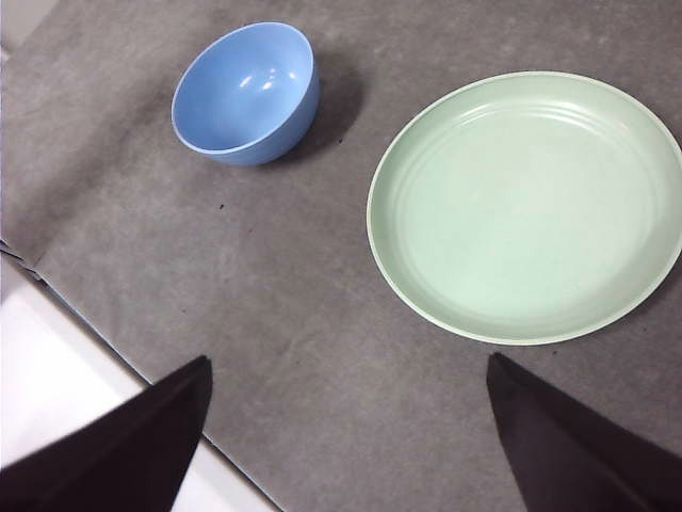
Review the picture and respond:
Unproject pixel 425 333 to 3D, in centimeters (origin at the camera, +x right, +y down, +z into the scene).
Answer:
(5.2, 5.4, 33.0)

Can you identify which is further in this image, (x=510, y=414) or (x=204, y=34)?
(x=204, y=34)

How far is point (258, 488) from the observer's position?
0.329 metres

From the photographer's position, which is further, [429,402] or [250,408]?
[250,408]

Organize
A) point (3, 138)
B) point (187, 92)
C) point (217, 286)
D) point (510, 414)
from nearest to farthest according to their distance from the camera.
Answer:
1. point (510, 414)
2. point (217, 286)
3. point (187, 92)
4. point (3, 138)

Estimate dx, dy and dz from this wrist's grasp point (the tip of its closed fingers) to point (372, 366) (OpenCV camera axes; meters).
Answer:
(0.015, 0.048, 0.210)

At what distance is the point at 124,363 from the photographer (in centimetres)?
40.8

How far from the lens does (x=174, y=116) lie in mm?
424

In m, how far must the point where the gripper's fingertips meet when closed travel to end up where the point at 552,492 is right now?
0.051

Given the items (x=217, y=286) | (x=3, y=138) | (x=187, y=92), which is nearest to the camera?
(x=217, y=286)

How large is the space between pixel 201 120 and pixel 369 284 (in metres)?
0.230

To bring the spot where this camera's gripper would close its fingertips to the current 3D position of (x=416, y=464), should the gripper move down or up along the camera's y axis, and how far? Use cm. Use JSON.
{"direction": "down", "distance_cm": 10.1}

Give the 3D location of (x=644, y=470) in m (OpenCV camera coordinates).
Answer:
(0.044, 0.032, 0.072)

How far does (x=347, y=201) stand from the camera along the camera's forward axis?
1.293 ft

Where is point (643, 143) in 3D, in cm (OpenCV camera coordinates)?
(19.1, -7.2, 31.4)

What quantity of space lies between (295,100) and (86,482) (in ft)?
1.379

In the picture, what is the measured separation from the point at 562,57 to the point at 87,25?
23.74 inches

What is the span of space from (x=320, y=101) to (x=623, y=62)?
248 millimetres

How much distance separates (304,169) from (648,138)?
0.258 meters

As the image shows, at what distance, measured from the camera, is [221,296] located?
400 mm

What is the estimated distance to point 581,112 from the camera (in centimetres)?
34.1

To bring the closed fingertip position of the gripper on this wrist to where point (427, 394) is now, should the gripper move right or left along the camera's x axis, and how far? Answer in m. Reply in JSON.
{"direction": "right", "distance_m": 0.050}

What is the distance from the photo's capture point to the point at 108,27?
62.7 centimetres

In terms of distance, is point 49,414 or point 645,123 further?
point 49,414

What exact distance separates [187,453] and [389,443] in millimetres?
225

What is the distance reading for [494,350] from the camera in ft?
1.019

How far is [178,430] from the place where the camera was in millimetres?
103
